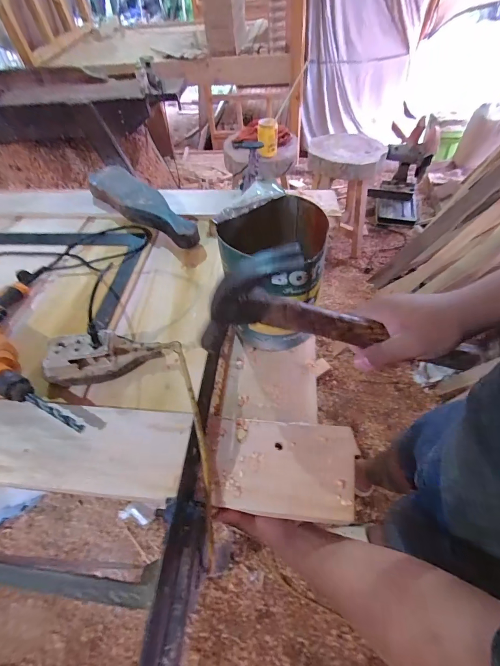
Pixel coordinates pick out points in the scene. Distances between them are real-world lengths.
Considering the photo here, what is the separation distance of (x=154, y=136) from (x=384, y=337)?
8.217 ft

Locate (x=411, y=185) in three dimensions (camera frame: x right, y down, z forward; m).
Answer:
(1.117, -1.024, 2.149)

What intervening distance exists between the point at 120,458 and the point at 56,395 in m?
0.184

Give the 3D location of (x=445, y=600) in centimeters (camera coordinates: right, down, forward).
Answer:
(17.8, 24.3, 28.2)

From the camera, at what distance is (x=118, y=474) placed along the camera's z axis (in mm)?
442

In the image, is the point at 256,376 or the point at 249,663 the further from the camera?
the point at 249,663

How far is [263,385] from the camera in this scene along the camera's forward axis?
19.85 inches

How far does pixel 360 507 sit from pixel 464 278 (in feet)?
3.231

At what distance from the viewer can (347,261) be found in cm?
188.3

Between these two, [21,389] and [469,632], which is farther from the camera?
[21,389]

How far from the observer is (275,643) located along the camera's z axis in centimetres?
90.5

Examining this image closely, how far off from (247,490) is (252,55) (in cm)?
251.5

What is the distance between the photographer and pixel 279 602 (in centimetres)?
96.6

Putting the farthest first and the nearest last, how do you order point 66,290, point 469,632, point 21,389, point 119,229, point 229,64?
point 229,64 > point 119,229 > point 66,290 > point 21,389 > point 469,632

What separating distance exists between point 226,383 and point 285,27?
253.9cm

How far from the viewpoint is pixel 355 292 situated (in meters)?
1.734

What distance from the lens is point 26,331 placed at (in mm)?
617

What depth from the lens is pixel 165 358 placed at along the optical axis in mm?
564

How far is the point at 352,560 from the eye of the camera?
34.8 cm

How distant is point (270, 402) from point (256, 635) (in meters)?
0.892

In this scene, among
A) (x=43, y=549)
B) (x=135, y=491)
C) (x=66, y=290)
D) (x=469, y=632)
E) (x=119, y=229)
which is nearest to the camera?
(x=469, y=632)

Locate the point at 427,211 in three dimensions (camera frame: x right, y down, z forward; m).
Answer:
(1.156, -0.789, 2.022)
